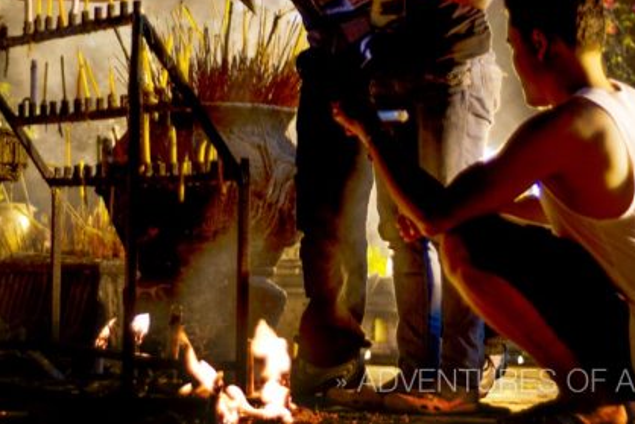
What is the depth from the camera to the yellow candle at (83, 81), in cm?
546.1
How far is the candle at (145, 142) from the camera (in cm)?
520.5
